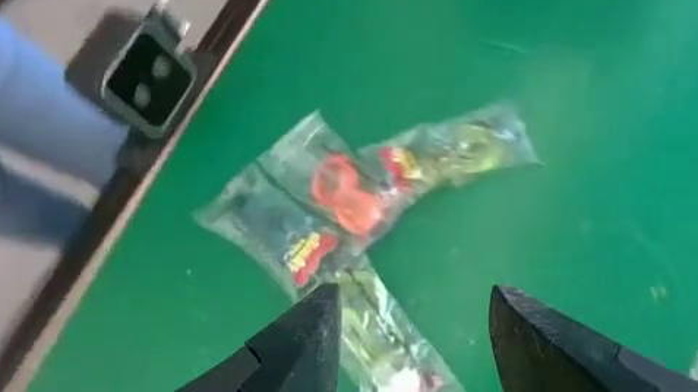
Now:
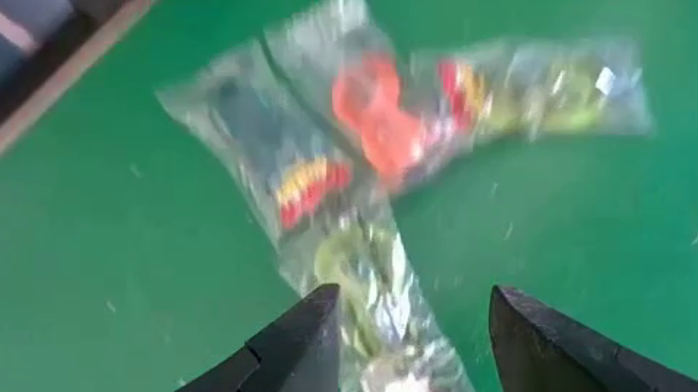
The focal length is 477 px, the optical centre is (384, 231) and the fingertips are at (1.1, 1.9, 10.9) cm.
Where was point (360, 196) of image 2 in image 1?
[345, 254]
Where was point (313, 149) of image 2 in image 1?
[306, 229]
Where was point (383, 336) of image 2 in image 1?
[378, 344]
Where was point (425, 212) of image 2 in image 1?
[391, 254]
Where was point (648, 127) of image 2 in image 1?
[536, 160]
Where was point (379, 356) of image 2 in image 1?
[380, 358]
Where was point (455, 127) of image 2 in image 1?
[400, 191]
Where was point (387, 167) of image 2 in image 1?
[358, 230]
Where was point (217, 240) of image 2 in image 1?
[253, 305]
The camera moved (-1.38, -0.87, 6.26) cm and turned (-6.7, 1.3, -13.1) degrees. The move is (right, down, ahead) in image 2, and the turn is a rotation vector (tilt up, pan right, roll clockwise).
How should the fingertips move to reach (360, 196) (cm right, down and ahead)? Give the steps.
In image 1: (345, 254)
Lens distortion: small
Without the rotation = (345, 254) rotated by (6.7, -1.3, 13.1) degrees = (336, 188)
Disparity in x = 336 - 360 = -24 px
Pixels from centre = 336 - 384 = -48 px
Depth = (focal length × move right - pixels from centre × move ahead) / disparity = (477 × (-1.38) - (-48) × 6.26) / (-24) = (-658.26 - (-300.48)) / (-24) = -357.78 / (-24) = 14.9 cm
Right of the camera = (x - centre x) × depth / focal length = (360 - 384) × 14.9 / 477 = -0.7 cm
Down from the camera = (y - centre y) × depth / focal length = (196 - 231) × 14.9 / 477 = -1.1 cm
From the fingertips = (right, down, depth) - fingertips = (-0.7, -1.1, 14.9) - (1.1, 1.9, 10.9) = (-1.8, -3.0, 4.0) cm
Between the fingers? no
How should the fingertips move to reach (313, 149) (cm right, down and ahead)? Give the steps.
In image 1: (306, 229)
Lens distortion: small
Without the rotation = (306, 229) rotated by (6.7, -1.3, 13.1) degrees = (303, 154)
Disparity in x = 303 - 313 = -10 px
Pixels from centre = 303 - 384 = -81 px
Depth = (focal length × move right - pixels from centre × move ahead) / disparity = (477 × (-1.38) - (-81) × 6.26) / (-10) = (-658.26 - (-507.06)) / (-10) = -151.2 / (-10) = 15.1 cm
Right of the camera = (x - centre x) × depth / focal length = (313 - 384) × 15.1 / 477 = -2.2 cm
Down from the camera = (y - centre y) × depth / focal length = (149 - 231) × 15.1 / 477 = -2.6 cm
From the fingertips = (right, down, depth) - fingertips = (-2.2, -2.6, 15.1) - (1.1, 1.9, 10.9) = (-3.3, -4.5, 4.2) cm
Between the fingers? no
